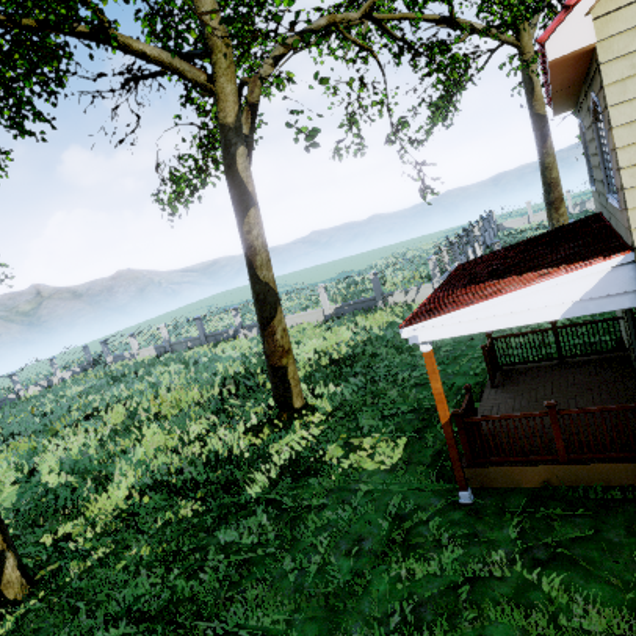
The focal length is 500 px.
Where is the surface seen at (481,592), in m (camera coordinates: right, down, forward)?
(2.08, 3.55, 6.56)

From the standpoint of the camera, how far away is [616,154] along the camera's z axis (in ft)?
21.3

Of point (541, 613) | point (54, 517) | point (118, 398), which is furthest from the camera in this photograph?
point (118, 398)

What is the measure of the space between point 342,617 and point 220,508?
456cm

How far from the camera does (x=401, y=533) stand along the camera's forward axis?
26.7 feet

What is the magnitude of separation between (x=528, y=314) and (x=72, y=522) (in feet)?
37.6

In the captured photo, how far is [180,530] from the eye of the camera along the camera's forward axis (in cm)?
1007

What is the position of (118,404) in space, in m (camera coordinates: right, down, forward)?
(-8.75, 3.82, 21.08)

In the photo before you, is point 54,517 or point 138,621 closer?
point 138,621

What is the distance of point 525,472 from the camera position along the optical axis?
8541 millimetres

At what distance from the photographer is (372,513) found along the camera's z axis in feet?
29.4

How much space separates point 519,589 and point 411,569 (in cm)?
147

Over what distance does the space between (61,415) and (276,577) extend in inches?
756

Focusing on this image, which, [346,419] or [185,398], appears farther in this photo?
[185,398]

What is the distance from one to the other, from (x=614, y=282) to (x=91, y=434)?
17907mm

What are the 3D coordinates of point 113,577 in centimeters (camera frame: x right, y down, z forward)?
(-375, 475, 874)

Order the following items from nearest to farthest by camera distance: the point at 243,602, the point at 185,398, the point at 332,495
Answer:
the point at 243,602 < the point at 332,495 < the point at 185,398

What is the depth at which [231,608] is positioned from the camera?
722 cm

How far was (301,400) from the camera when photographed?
49.6ft

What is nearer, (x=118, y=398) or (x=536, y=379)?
(x=536, y=379)

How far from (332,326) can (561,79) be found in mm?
19633

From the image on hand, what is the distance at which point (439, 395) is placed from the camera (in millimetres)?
8295

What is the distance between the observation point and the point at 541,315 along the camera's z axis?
7340mm
